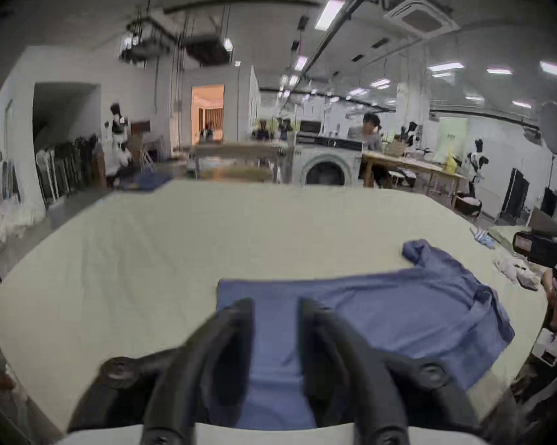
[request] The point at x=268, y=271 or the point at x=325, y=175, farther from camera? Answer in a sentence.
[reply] Of the two, the point at x=268, y=271 and the point at x=325, y=175, the farther is the point at x=325, y=175.
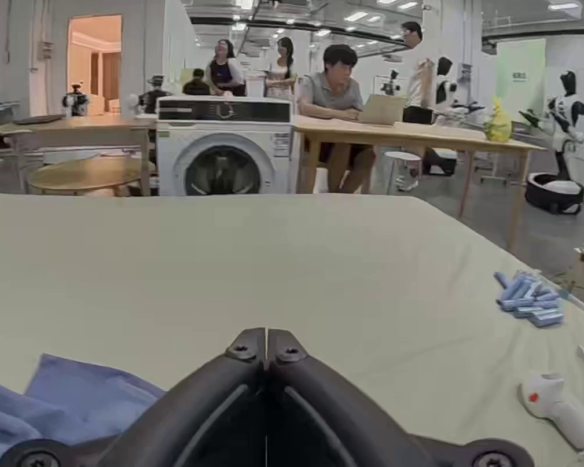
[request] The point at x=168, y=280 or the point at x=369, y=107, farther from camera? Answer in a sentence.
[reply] Of the two, the point at x=168, y=280 and the point at x=369, y=107, the farther is the point at x=369, y=107.
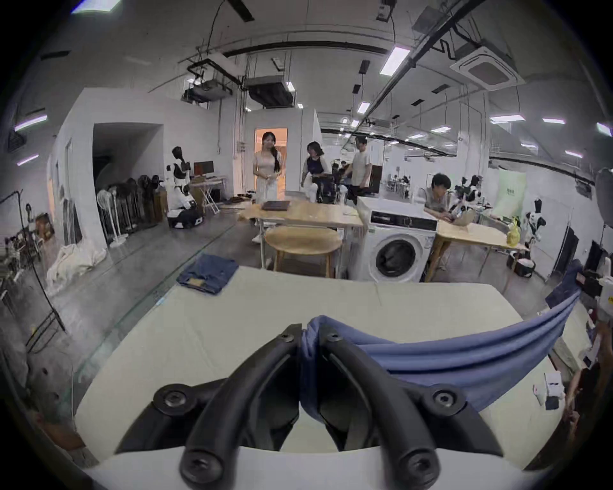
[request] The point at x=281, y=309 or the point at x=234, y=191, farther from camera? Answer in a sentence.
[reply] Of the two, the point at x=281, y=309 and the point at x=234, y=191, the farther is the point at x=234, y=191.
